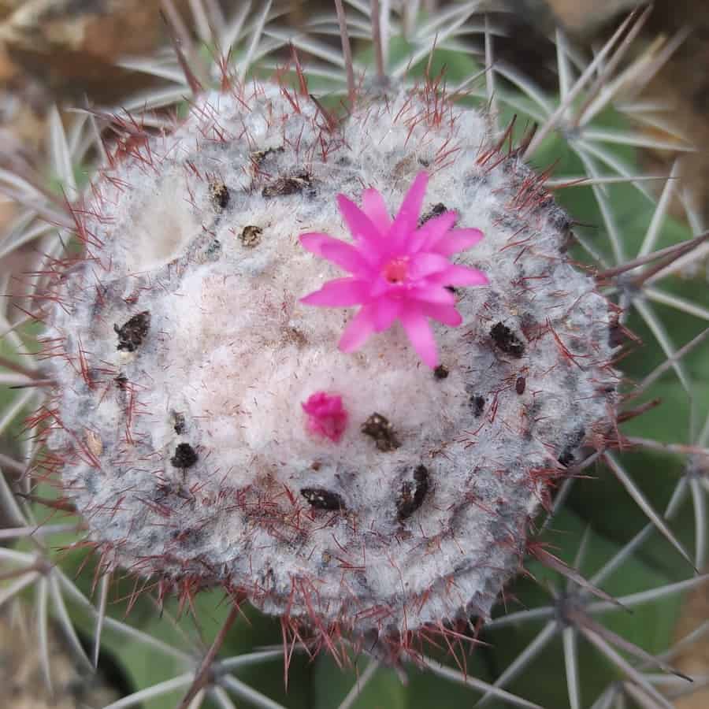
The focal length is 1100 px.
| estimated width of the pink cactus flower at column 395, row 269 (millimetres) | 20 |
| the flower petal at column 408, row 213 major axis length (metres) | 0.010 |
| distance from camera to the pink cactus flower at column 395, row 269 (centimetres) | 12.9 |
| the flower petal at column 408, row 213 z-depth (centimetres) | 13.1 |
